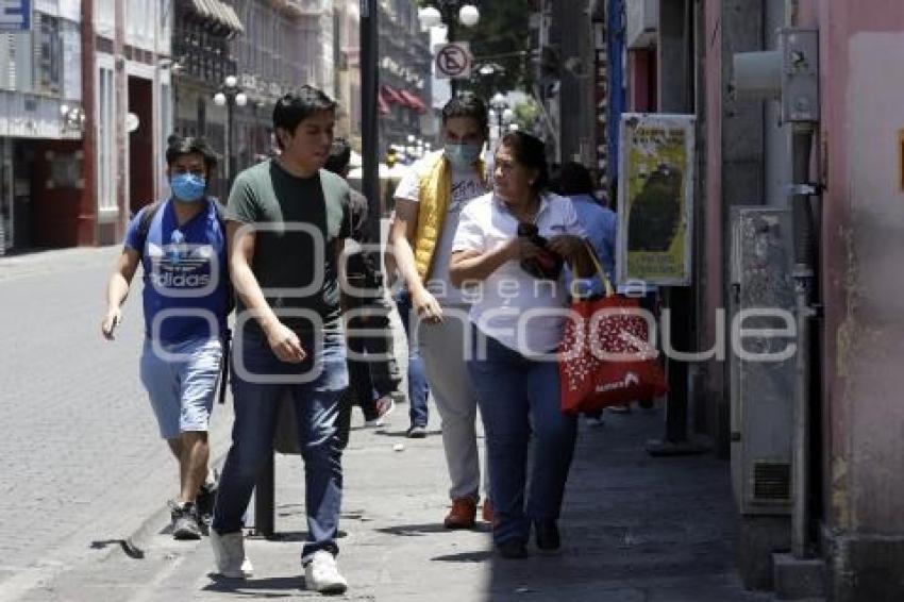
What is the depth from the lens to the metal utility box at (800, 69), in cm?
716.8
